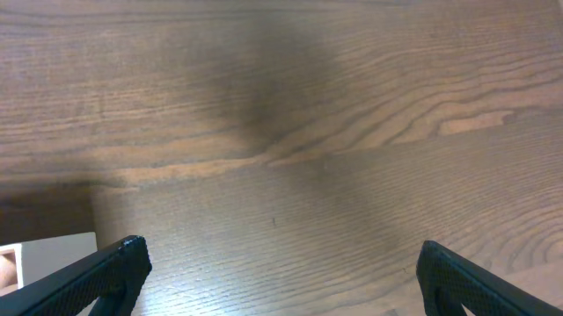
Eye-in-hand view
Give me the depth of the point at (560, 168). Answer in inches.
Looks like 15.1 in.
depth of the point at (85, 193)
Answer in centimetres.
Somewhere near 28.8 cm.
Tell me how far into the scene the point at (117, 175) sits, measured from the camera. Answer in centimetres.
Close to 29.6 cm.
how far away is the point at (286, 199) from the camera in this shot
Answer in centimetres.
Looks like 31.8 cm.
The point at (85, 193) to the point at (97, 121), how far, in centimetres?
Somewhere around 7.7 cm.
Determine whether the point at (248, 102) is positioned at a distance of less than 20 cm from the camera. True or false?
false
